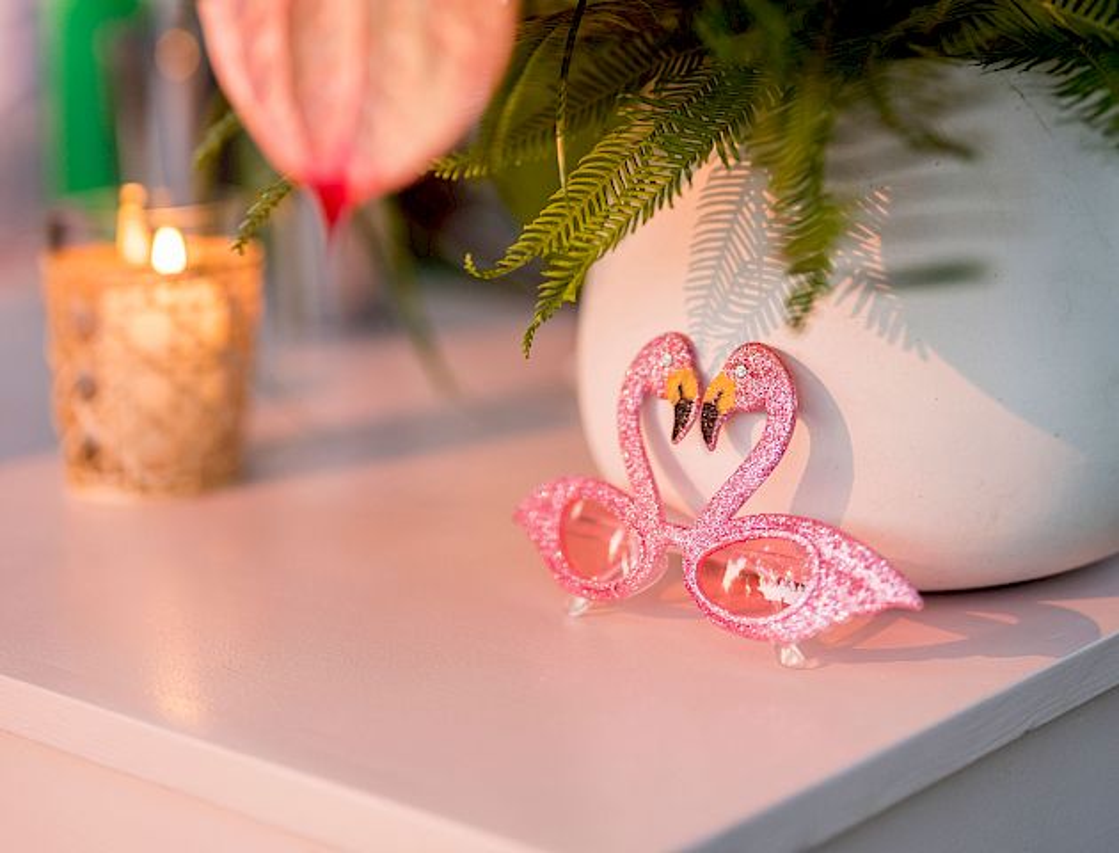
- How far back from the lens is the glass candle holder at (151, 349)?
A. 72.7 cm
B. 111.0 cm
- B
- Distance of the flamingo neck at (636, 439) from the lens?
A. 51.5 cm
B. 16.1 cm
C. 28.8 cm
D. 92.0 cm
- D
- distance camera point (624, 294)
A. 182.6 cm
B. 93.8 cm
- B
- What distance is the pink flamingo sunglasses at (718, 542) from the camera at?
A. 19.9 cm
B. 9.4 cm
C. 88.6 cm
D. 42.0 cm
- C
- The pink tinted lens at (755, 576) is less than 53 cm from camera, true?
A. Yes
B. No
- B
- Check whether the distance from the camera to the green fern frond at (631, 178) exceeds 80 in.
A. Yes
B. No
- B
